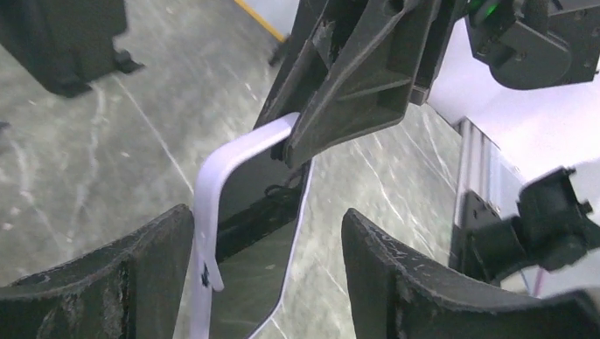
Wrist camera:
From the lens, the spot at pixel (163,76) is about 14 in away.
Relative to the camera, the spot at pixel (150,55) is deeper than the spot at pixel (239,280) by 7 in.
From the lens, the spot at pixel (19,125) is about 10 in away.
